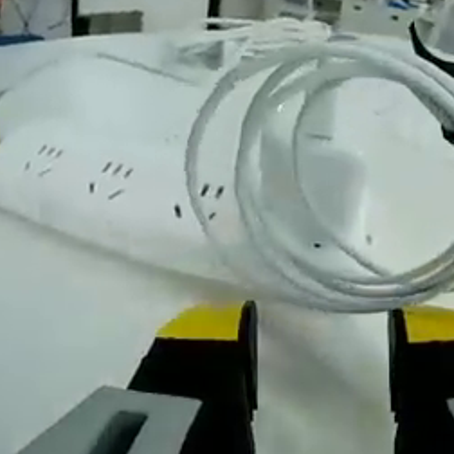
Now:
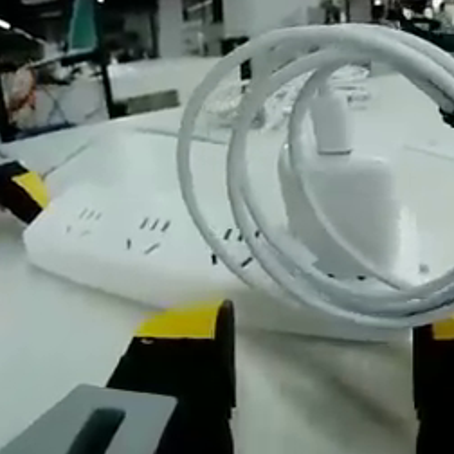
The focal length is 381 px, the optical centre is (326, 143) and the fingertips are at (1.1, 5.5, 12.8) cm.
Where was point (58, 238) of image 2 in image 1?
[16, 174]
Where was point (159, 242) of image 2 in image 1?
[123, 188]
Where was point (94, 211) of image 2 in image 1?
[55, 148]
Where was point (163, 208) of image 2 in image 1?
[127, 152]
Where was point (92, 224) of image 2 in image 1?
[53, 161]
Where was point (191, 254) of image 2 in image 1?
[156, 204]
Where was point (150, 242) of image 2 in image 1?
[114, 188]
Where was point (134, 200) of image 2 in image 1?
[96, 139]
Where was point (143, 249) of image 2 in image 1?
[106, 194]
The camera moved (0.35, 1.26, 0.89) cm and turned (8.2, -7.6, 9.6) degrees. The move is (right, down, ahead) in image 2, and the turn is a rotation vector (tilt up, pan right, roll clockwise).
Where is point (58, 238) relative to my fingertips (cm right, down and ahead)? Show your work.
Same point in image 1: (16, 174)
Lens distortion: too large to triangulate
Depth ≈ 15.3 cm
Right of the camera ≈ -13.5 cm
Down from the camera ≈ 4.8 cm
From the fingertips = (right, down, depth) − fingertips = (-13.5, 4.8, 15.3) − (1.1, 5.5, 12.8) = (-14.6, -0.7, 2.5) cm
Is that point where the fingertips would close? no
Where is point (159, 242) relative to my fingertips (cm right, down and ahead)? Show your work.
Same point in image 1: (123, 188)
Lens distortion: too large to triangulate
Depth ≈ 15.6 cm
Right of the camera ≈ -7.5 cm
Down from the camera ≈ 4.4 cm
From the fingertips = (right, down, depth) − fingertips = (-7.5, 4.4, 15.6) − (1.1, 5.5, 12.8) = (-8.6, -1.1, 2.8) cm
Is that point where the fingertips would close? no
